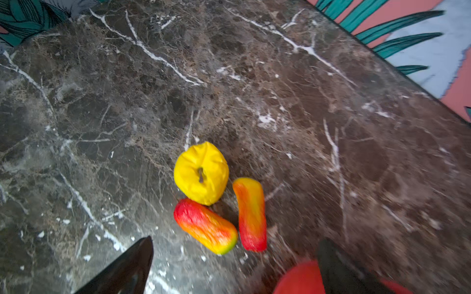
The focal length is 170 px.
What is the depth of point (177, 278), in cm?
20.0
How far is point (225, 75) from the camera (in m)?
0.286
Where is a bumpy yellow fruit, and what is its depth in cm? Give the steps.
Position in the image: (202, 168)
Opposite edges: (183, 152), (222, 194)
Apparent size = sqrt((222 - 183)^2 + (194 - 152)^2) = 57 px
Real size: about 6.1 cm
Depth = focal length * real size / apparent size = 170 * 6.1 / 57 = 18.2 cm
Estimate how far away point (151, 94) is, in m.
0.273
